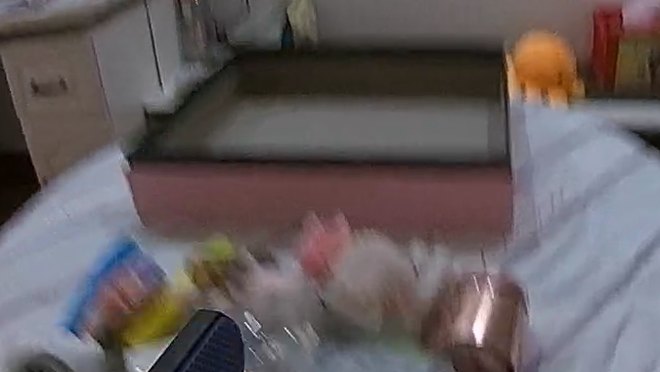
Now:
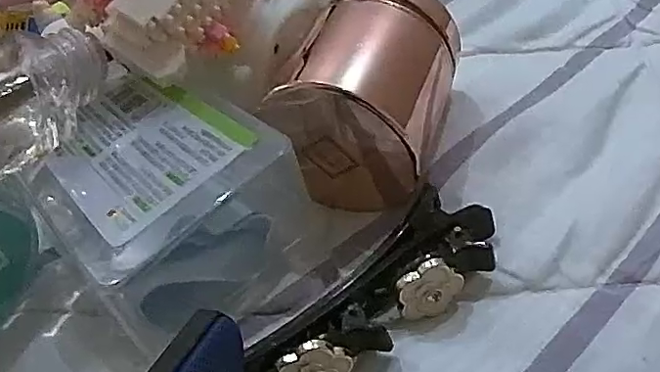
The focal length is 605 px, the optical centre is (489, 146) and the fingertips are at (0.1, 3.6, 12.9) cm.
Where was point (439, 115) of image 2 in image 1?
[520, 348]
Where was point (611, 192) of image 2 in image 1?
out of view
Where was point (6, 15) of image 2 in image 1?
[212, 254]
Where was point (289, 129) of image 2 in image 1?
[444, 360]
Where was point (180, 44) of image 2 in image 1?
[377, 308]
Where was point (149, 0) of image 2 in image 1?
[361, 283]
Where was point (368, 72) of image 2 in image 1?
[485, 331]
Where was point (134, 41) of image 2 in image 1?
[350, 305]
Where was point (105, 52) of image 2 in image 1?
[325, 307]
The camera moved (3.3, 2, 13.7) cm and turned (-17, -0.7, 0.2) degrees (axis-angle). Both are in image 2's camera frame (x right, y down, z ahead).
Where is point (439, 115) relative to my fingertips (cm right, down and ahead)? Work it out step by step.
Match in image 1: (520, 348)
Lens distortion: small
Corrected for the turn = (520, 348) rotated by (17, 0.7, -0.2) degrees = (526, 161)
Parallax in x = 526 - 439 = 87 px
Pixels from centre = 526 - 489 = 37 px
Depth = (focal length * move right - pixels from centre * move ahead) / parallax = (605 * 3.3 - 37 * 13.7) / 87 = (1996.5 - 506.9) / 87 = 1489.6 / 87 = 17.1 cm
Right of the camera = (x - centre x) * depth / focal length = (439 - 489) * 17.1 / 605 = -1.4 cm
Down from the camera = (y - centre y) * depth / focal length = (115 - 146) * 17.1 / 605 = -0.9 cm
Offset = (right, down, depth) - fingertips = (-1.4, -0.9, 17.1) - (0.1, 3.6, 12.9) = (-1.5, -4.5, 4.2) cm
If I closed now, would that point be between the fingertips? no
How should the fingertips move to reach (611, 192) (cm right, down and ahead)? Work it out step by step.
Match in image 1: out of view, so can't triangulate
Estimated depth ~ 15.7 cm
Right of the camera = (x - centre x) * depth / focal length = (611 - 489) * 15.7 / 605 = 3.2 cm
Down from the camera = (y - centre y) * depth / focal length = (192 - 146) * 15.7 / 605 = 1.2 cm
Offset = (right, down, depth) - fingertips = (3.2, 1.2, 15.7) - (0.1, 3.6, 12.9) = (3.1, -2.4, 2.8) cm
If I closed now, would that point be between the fingertips? no
